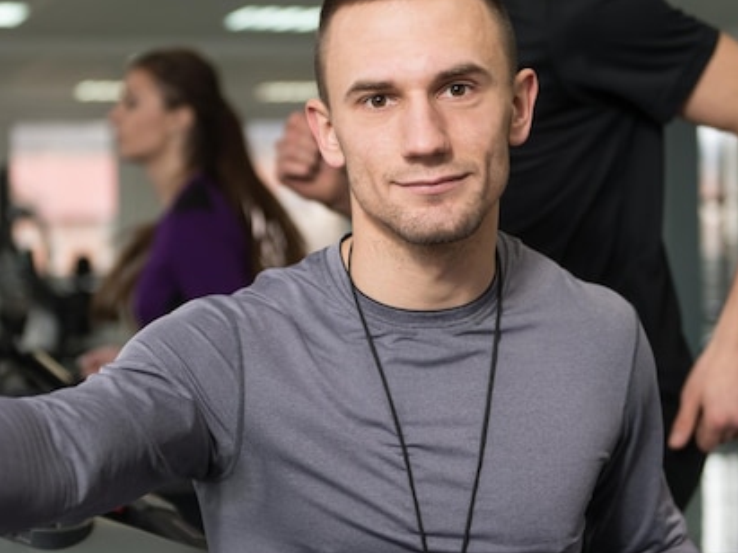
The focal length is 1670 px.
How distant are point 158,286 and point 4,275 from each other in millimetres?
3473

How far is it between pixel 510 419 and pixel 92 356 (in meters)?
2.06

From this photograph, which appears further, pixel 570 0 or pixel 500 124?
pixel 570 0

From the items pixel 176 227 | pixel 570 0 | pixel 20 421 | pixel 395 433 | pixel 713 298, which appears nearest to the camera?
pixel 20 421

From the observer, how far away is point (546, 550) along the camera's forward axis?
1265 mm

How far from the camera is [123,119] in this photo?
3565mm

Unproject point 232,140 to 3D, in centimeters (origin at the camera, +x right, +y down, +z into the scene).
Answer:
(-28, -28, 346)

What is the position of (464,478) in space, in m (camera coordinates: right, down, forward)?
(0.07, 0.15, 1.25)

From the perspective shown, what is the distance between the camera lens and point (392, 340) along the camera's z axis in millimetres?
1287

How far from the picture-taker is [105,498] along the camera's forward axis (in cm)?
109

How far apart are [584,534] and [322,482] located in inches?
11.9

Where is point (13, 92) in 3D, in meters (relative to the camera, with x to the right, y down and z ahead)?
(-3.51, -1.82, 16.46)

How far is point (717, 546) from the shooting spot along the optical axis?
557 centimetres

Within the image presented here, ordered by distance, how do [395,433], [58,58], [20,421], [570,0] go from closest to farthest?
[20,421] < [395,433] < [570,0] < [58,58]

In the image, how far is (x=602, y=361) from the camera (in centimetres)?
133

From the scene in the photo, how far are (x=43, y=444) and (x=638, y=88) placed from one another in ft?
3.06

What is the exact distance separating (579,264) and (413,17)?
0.60 metres

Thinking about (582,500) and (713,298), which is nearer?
(582,500)

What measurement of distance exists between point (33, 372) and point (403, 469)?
54.6 inches

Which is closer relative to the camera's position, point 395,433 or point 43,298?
point 395,433

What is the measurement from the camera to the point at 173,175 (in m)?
3.50

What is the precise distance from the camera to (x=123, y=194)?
17251mm

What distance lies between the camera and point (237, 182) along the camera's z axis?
10.9 ft
